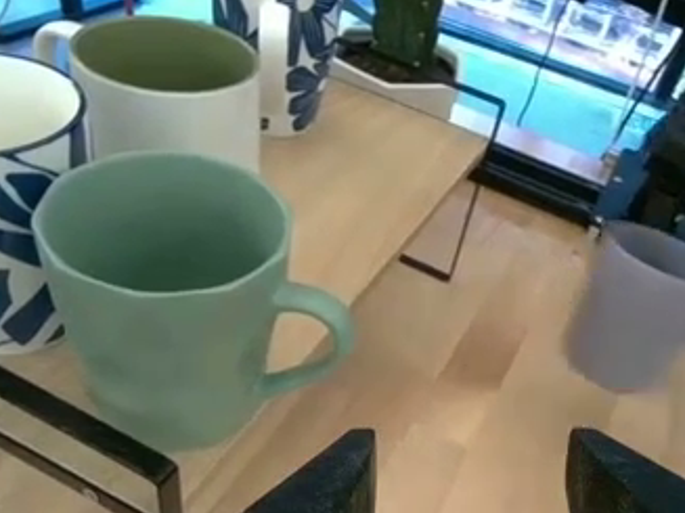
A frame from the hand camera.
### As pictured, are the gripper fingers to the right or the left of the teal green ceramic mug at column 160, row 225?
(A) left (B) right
(B) right

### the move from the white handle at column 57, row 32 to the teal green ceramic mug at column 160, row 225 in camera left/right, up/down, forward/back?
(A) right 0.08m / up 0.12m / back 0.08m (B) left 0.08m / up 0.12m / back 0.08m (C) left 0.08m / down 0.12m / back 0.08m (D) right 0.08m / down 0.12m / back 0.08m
(D) right 0.08m / down 0.12m / back 0.08m

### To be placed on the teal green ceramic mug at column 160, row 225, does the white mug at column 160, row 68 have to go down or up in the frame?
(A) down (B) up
(A) down

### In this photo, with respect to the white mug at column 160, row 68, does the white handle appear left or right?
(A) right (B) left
(B) left

